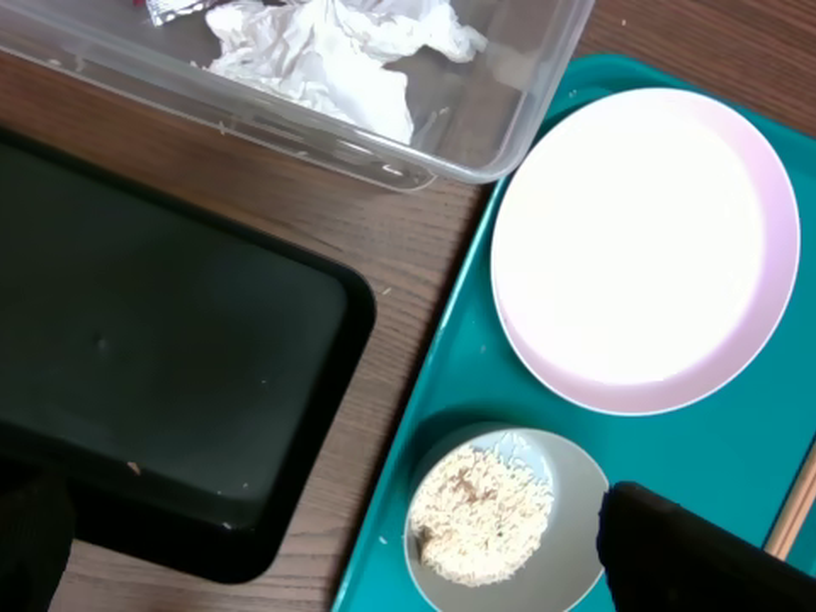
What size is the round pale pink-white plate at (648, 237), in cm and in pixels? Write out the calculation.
Real size ≈ 18.8 cm
Edge pixels: (646, 89), (646, 413)
Apparent size = 413 − 89 = 324 px
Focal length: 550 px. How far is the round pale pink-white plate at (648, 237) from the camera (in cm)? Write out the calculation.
Depth = focal length × real size / apparent size = 550 × 18.8 / 324 = 31.9 cm
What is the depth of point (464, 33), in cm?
29.1
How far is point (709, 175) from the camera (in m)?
0.323
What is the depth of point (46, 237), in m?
0.302
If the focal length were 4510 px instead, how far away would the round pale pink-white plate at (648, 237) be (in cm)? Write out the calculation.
Depth = focal length × real size / apparent size = 4510 × 18.8 / 324 = 261.7 cm
